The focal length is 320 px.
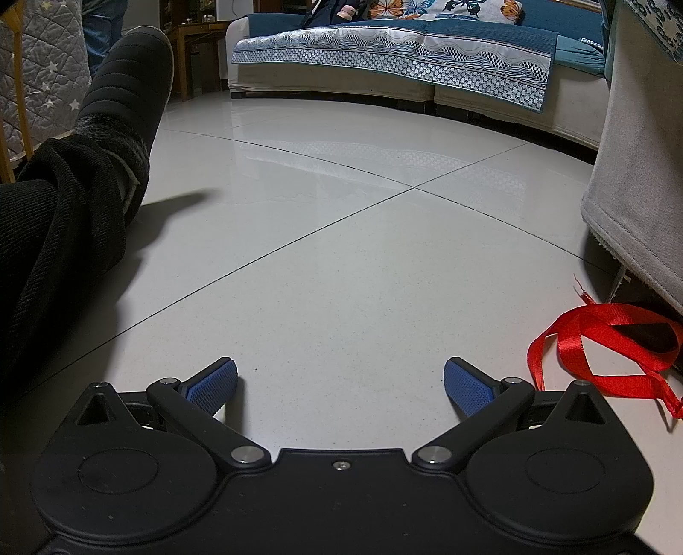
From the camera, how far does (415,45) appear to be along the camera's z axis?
72.1cm

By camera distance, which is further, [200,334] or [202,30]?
[202,30]

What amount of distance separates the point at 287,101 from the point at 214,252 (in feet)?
3.631

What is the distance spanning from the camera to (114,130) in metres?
0.203

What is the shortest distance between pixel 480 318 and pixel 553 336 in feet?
0.170

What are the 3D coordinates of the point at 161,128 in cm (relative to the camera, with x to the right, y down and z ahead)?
(-62.8, -54.2, 89.0)

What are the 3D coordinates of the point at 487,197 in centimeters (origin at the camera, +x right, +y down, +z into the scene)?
(17.5, -10.5, 34.9)

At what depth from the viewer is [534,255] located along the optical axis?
0.805 ft

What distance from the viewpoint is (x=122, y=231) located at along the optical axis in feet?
0.702

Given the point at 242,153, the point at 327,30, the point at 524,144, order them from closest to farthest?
the point at 242,153 → the point at 524,144 → the point at 327,30

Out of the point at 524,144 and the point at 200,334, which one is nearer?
the point at 200,334

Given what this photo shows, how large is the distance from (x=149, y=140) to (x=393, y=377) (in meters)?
0.311

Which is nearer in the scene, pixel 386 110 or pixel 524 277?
pixel 524 277

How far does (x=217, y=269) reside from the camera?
22.8 centimetres

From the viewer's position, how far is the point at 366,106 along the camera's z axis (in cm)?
93.6

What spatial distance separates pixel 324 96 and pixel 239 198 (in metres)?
1.020

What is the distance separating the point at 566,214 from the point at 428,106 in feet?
2.325

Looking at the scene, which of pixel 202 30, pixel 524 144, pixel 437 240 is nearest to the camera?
pixel 437 240

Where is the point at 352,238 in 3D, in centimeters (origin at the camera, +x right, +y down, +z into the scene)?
(0.8, -3.7, 26.2)

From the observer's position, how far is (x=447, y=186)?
0.369 metres

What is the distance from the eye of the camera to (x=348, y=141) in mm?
545

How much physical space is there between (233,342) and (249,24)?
5.728ft

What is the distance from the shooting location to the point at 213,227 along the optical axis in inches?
11.15
